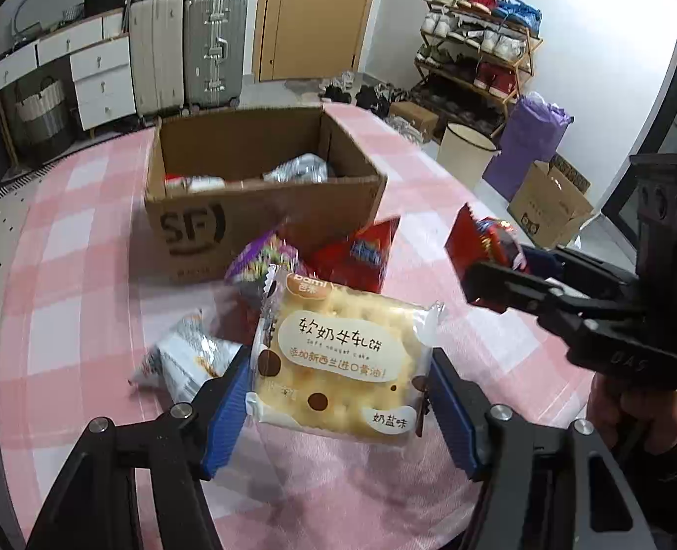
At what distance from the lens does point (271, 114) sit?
0.395m

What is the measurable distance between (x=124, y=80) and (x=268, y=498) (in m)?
2.369

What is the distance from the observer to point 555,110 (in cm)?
140.1

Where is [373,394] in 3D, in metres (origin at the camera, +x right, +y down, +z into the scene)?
(0.012, 0.043, 0.103)

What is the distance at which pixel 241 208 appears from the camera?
0.281 m

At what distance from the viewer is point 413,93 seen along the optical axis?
2.329m

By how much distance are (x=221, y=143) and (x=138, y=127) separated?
6.777 ft

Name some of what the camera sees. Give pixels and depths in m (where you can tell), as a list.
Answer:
- pink checked table (79, 318)
- purple bag (259, 261): 0.238 m
- silver noodle bag (180, 358): 0.206 m
- red bag (358, 254): 0.319 m
- red pack (479, 244)
- yellow nougat cracker pack (340, 365): 0.106 m

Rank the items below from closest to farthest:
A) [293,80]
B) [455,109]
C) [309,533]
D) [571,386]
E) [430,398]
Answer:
1. [430,398]
2. [309,533]
3. [571,386]
4. [455,109]
5. [293,80]

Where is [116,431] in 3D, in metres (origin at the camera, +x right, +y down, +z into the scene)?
(-0.064, 0.045, 0.062)

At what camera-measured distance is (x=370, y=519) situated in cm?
19.8

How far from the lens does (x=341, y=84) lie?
2754 millimetres

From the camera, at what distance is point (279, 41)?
8.151 ft

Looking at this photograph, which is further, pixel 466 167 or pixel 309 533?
pixel 466 167

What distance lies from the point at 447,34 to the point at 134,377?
2.624 meters

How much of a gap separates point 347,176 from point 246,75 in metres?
3.265

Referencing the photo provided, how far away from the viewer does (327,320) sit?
0.111 m

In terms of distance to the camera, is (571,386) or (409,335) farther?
(571,386)
